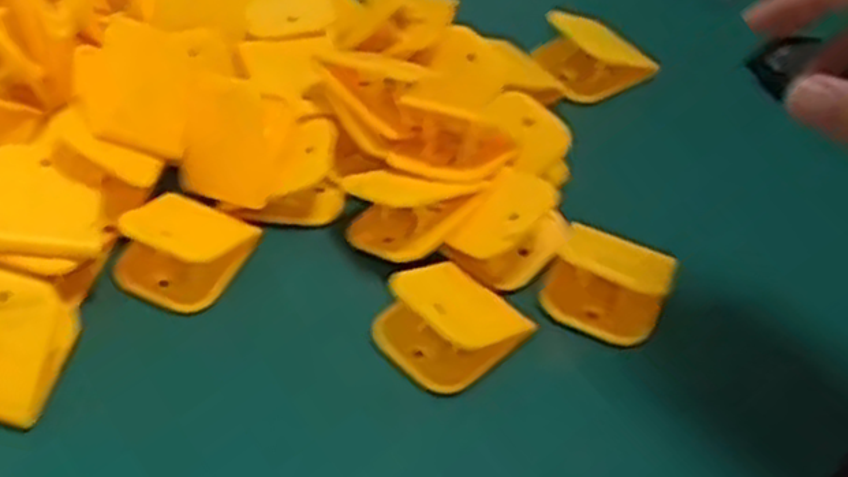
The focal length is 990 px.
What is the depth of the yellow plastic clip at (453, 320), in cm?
40.5
